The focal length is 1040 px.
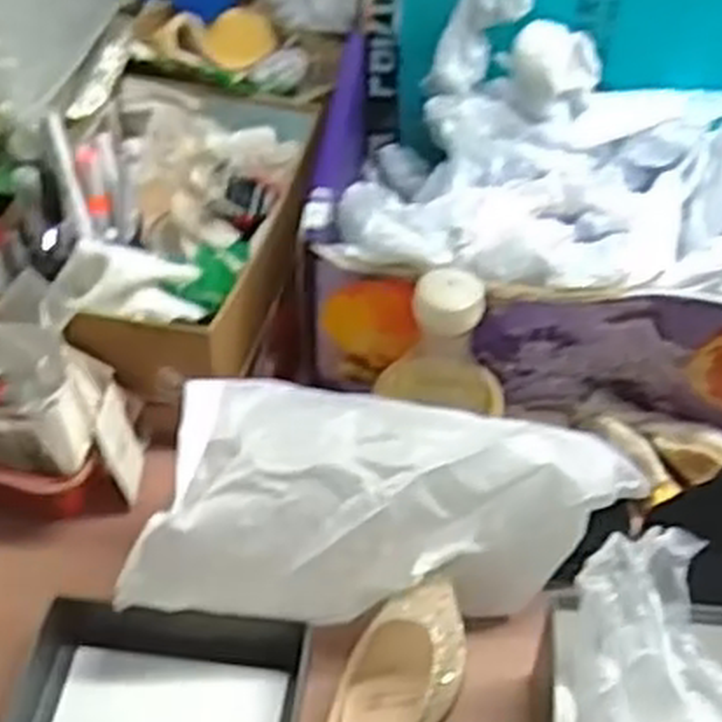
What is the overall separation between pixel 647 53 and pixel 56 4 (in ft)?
1.51

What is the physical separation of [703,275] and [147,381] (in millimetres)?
395

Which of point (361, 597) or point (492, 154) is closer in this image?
point (361, 597)

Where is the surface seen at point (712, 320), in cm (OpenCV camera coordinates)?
(23.4, -2.6, 69.3)

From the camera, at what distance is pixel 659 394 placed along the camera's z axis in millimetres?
746

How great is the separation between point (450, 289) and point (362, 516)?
0.14m

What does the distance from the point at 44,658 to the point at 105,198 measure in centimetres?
34.0

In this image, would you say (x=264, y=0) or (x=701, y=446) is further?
(x=264, y=0)

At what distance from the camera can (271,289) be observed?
76.1 cm

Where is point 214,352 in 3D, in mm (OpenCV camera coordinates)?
(-100, -5, 715)

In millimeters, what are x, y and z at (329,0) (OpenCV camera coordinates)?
(-29, -337, 1030)

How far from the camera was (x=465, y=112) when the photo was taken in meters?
0.83

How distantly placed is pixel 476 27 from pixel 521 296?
0.26 m

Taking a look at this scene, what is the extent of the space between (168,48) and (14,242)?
0.910 ft

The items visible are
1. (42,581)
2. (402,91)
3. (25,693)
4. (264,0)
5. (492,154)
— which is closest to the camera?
(25,693)

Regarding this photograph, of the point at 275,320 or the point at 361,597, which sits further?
the point at 275,320

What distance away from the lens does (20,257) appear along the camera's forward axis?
0.78 meters

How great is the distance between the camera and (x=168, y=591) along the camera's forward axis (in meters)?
0.60

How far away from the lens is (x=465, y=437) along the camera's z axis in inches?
23.80

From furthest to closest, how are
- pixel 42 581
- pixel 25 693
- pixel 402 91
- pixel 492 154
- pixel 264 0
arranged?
pixel 264 0 > pixel 402 91 > pixel 492 154 > pixel 42 581 > pixel 25 693

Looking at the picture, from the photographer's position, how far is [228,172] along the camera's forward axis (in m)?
0.85

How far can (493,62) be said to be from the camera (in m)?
0.86

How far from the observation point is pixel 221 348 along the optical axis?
720 millimetres
